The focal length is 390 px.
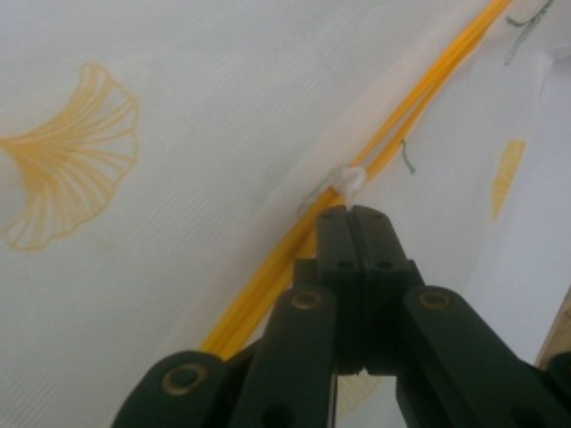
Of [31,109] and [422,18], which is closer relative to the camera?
[31,109]

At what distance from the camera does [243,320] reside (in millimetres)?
148

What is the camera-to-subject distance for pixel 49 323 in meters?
0.14

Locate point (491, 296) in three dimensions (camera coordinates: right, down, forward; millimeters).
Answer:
(114, 46, 207)

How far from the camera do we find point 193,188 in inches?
6.08

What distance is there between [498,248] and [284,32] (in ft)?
0.53

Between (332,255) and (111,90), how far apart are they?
0.11 m

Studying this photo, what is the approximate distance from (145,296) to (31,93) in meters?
0.08

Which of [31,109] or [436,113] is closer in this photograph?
[31,109]

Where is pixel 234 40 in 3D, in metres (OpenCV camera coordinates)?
(-0.021, -0.073, 0.165)

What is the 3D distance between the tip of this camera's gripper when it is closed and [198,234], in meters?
0.07

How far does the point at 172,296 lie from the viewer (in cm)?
14.9

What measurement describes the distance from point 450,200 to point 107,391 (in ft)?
0.58

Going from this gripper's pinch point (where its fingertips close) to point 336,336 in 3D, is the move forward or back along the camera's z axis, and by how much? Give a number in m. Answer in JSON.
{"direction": "back", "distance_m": 0.046}

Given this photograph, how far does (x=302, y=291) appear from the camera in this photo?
75 millimetres

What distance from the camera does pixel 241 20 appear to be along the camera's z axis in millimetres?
167

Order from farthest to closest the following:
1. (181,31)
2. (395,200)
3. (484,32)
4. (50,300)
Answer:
(484,32), (395,200), (181,31), (50,300)

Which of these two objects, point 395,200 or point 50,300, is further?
point 395,200

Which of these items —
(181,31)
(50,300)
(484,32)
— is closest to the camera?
(50,300)

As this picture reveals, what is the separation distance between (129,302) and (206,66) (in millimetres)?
96

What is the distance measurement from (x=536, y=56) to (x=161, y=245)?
0.805 ft

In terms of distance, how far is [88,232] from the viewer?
0.463 ft

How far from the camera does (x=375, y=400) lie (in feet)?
0.58

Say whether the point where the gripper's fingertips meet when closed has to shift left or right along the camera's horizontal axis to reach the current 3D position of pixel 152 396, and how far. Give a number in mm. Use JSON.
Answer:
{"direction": "left", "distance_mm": 36}

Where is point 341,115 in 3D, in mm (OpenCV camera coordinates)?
(26, -46, 178)

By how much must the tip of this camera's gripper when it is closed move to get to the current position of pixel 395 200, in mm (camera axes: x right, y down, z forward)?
(36, -14, 75)

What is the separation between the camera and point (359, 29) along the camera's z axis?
0.18m
